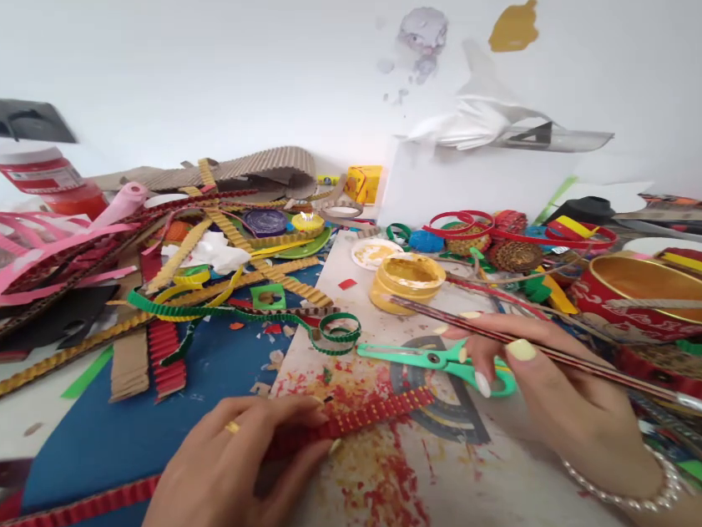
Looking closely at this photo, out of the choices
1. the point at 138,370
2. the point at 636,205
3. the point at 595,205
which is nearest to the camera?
the point at 138,370

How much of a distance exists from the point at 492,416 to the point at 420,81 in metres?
0.578

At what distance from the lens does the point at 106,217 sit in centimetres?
28.1

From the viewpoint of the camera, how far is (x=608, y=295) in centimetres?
26.1

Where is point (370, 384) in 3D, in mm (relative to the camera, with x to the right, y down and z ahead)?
(15, 123, 209)

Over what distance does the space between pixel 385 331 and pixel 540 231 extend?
0.293 meters

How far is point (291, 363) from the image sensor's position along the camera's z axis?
0.215 metres

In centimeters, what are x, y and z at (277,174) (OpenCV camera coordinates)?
(-14.9, -23.9, 51.6)

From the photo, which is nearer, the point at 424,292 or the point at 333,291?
the point at 424,292

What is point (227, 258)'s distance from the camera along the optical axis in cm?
25.4

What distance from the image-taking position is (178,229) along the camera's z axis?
295mm

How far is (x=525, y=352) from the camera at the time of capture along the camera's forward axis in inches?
5.29

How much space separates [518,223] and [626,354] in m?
0.202

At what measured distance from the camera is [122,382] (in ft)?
0.633

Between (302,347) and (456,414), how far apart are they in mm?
129

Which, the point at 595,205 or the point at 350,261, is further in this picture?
the point at 595,205

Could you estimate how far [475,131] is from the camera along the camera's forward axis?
0.272m

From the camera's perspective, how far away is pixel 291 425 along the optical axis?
0.170 m

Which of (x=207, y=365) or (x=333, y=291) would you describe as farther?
(x=333, y=291)

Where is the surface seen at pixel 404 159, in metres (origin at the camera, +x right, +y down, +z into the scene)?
(0.065, -0.169, 0.315)

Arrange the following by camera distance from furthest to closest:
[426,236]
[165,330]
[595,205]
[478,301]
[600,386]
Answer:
[595,205]
[426,236]
[478,301]
[165,330]
[600,386]

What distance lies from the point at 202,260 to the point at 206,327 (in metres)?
0.083

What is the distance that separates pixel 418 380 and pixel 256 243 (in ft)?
0.802
